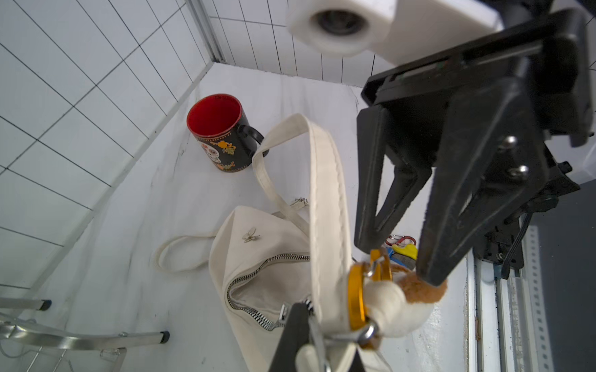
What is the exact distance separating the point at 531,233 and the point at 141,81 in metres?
0.821

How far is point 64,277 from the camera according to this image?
415 millimetres

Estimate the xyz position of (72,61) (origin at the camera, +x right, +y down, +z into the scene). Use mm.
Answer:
(-388, -203, 408)

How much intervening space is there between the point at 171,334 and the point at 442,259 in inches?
16.15

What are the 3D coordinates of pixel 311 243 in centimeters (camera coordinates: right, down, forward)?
(0.6, 2.1, 9.0)

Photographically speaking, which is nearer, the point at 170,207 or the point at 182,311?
the point at 182,311

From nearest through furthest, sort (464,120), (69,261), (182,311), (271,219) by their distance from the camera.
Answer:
(464,120)
(271,219)
(182,311)
(69,261)

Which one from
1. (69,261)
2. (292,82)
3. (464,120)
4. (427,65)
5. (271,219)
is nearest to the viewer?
(464,120)

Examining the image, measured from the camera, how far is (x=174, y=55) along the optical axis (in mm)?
580

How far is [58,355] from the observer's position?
36.1 cm

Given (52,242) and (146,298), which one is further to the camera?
(52,242)

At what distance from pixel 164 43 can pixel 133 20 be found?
0.246ft

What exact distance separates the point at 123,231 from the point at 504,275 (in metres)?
0.661

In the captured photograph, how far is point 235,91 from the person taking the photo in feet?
1.977

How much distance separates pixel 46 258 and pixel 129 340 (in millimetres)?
297

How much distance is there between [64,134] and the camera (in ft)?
1.391

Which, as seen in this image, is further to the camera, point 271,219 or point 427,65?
point 271,219

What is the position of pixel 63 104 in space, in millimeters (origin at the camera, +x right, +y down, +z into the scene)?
(-404, -132, 411)

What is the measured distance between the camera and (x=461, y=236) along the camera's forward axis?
0.304 feet

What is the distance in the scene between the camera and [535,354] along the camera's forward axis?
1.006 feet

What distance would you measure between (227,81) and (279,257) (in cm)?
51.0

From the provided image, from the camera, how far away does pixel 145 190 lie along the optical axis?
1.586 ft

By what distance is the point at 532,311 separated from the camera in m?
0.328
